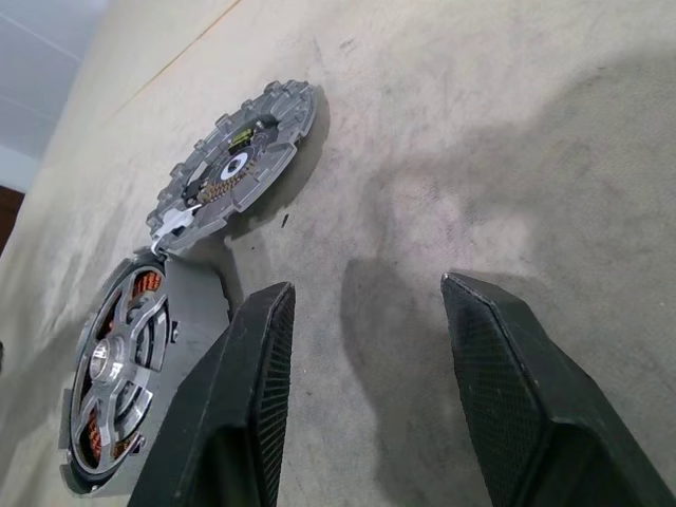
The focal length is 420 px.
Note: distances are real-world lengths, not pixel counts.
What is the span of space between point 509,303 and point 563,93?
5.9 centimetres

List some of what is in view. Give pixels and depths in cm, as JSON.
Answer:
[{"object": "motor housing", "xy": [194, 300], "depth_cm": 15.7}]

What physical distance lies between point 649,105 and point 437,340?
0.070 meters

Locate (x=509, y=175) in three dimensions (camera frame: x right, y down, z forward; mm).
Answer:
(45, -20, 105)

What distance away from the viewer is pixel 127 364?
0.153 m

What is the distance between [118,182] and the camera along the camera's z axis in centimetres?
30.6

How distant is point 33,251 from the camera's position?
44.1cm

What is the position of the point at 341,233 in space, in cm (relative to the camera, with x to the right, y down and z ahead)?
(0.3, -0.6, 13.5)

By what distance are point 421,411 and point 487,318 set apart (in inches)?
1.25

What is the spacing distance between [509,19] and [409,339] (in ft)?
0.314

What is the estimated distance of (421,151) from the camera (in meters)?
0.125

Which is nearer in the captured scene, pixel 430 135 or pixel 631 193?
pixel 631 193

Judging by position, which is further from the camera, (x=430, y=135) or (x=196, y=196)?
(x=196, y=196)

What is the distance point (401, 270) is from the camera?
11.5cm

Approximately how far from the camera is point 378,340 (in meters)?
0.111

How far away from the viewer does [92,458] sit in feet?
0.507

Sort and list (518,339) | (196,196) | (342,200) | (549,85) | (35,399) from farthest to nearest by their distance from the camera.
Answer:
(35,399) → (196,196) → (342,200) → (549,85) → (518,339)

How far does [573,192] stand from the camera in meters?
0.094
